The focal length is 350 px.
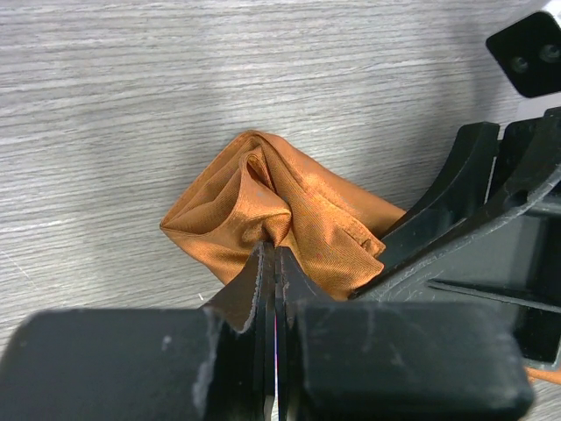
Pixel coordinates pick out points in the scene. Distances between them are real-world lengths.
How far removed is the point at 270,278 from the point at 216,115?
0.091m

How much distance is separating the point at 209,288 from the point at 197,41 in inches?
4.74

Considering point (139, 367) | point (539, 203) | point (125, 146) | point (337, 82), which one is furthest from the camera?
point (337, 82)

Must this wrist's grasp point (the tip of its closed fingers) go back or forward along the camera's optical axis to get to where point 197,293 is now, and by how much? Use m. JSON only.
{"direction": "forward", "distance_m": 0.025}

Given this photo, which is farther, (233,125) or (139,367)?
(233,125)

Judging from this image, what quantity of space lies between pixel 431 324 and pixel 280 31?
0.172 m

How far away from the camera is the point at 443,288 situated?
5.40 inches

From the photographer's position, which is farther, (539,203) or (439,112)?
(439,112)

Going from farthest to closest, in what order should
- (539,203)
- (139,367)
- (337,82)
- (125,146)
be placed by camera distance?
1. (337,82)
2. (125,146)
3. (539,203)
4. (139,367)

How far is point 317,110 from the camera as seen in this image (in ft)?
0.594

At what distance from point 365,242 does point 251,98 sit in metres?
0.089

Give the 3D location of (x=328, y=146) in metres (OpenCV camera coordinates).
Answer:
(0.025, -0.035, 0.185)

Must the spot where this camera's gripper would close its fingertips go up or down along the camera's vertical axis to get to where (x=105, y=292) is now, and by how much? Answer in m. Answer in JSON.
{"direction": "down", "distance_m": 0.020}

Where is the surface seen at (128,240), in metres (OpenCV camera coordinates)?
(-0.072, 0.013, 0.162)

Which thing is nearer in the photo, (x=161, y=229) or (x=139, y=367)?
(x=139, y=367)

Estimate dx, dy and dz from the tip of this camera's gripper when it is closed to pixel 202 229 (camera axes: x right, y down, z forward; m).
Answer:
(-0.031, -0.011, 0.002)

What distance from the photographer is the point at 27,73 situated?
0.143 m

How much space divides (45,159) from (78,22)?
2.38 inches

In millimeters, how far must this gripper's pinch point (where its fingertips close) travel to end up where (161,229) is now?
54

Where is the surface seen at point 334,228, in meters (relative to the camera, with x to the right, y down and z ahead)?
(0.022, 0.007, 0.143)

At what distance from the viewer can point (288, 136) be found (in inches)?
7.02

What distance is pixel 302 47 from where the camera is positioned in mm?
175

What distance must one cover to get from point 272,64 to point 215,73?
0.029 meters

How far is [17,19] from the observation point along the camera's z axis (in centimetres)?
14.0

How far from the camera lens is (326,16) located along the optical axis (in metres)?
0.176

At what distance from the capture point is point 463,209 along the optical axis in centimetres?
17.6

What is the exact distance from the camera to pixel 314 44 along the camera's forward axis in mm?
176
